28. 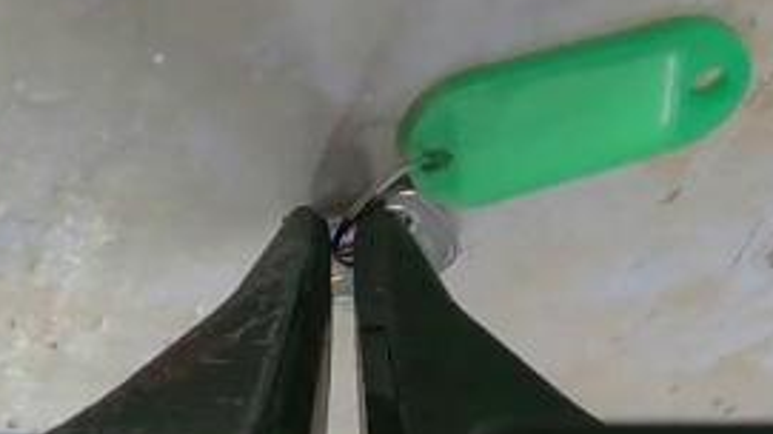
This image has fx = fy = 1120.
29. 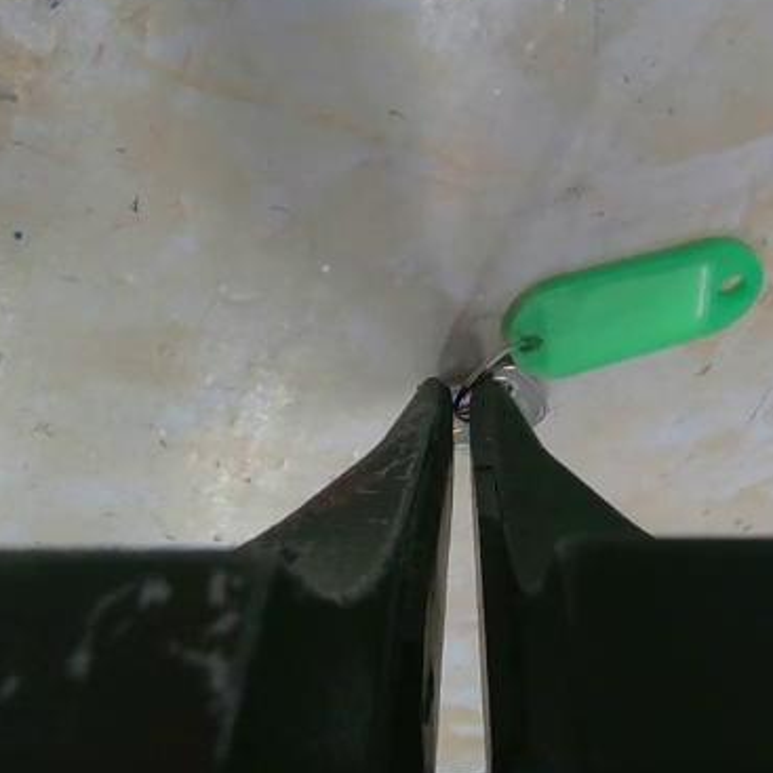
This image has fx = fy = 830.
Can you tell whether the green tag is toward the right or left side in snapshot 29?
Right
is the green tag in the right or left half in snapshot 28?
Right
